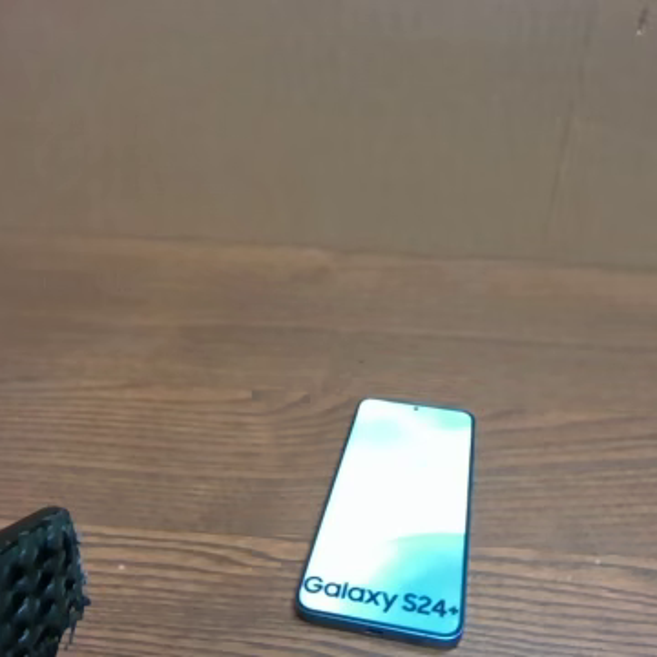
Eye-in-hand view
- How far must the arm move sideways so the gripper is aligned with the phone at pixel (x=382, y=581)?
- right: 6 mm
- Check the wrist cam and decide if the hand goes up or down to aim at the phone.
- down
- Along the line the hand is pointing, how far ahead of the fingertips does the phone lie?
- 122 mm
